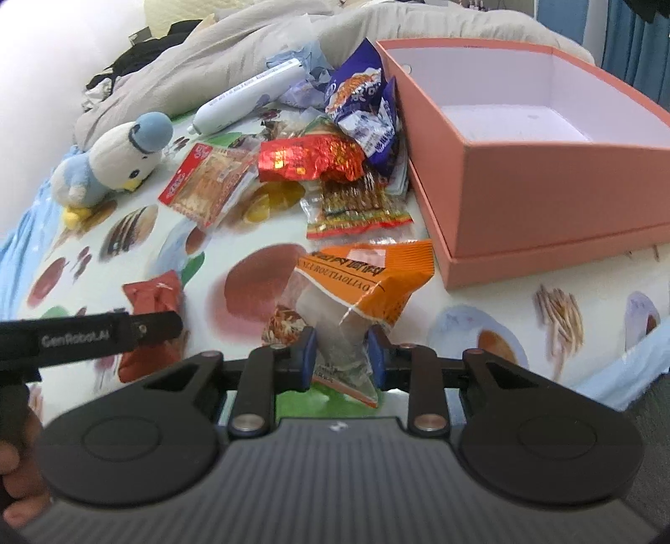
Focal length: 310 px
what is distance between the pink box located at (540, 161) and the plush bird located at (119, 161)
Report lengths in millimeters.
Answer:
508 millimeters.
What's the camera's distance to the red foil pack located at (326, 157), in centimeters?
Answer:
28.6 centimeters.
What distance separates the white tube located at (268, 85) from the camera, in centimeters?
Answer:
47.3 centimeters.
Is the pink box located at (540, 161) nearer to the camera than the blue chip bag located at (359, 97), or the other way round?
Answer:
The pink box.
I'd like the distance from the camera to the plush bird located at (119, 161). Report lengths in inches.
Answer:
14.5 inches.
